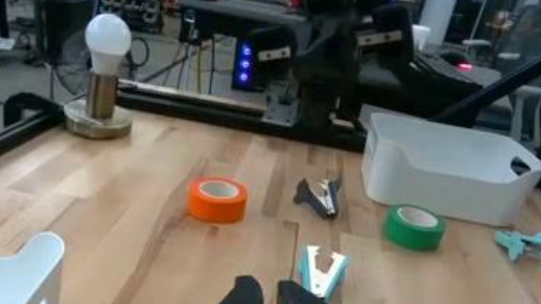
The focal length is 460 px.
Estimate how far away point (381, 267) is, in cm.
45.3
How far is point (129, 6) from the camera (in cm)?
334.3
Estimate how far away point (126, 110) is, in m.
0.78
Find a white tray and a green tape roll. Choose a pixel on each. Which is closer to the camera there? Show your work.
White tray: at (468, 190), depth ≈ 57.1 cm
Green tape roll: at (414, 227), depth ≈ 48.8 cm
Comparison: 48.8 < 57.1
Closer to the camera: green tape roll
